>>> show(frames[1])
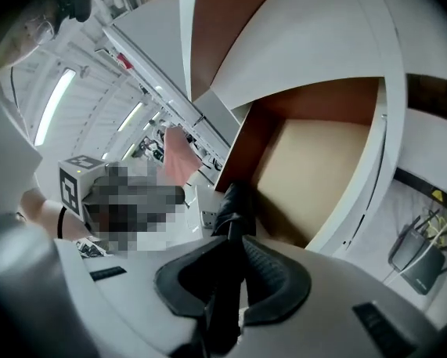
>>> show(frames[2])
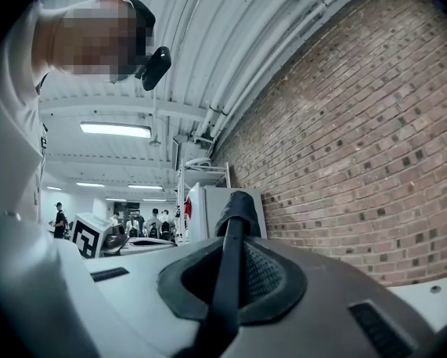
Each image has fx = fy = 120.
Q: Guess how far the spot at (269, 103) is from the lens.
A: It's about 97.8 centimetres away.
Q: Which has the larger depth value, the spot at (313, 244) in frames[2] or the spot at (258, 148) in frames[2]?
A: The spot at (258, 148) in frames[2] is farther.
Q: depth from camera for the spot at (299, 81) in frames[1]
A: 7.3 centimetres.
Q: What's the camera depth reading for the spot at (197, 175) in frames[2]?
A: Looks like 149.7 centimetres.
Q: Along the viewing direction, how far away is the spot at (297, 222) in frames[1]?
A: About 19.2 centimetres from the camera.
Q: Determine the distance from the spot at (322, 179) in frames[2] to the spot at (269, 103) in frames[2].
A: Around 86.8 centimetres, point to point.
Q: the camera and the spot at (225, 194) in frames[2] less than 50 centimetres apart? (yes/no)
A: no
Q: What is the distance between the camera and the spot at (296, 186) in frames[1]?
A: It's roughly 21.6 centimetres from the lens.
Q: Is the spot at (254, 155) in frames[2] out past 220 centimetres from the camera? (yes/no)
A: no
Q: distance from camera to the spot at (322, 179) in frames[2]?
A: Estimated at 55.7 centimetres.
